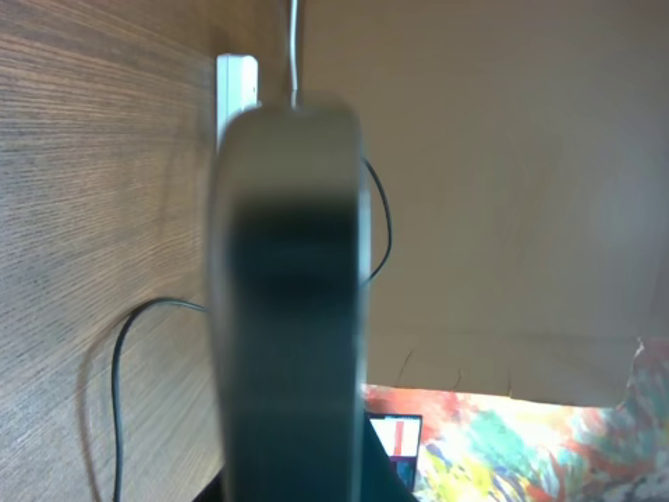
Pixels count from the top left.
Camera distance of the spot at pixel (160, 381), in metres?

It's 0.328 m away.

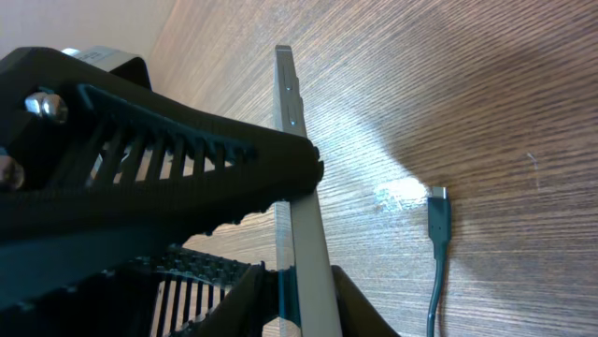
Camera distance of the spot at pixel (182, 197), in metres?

It's 0.061 m away.

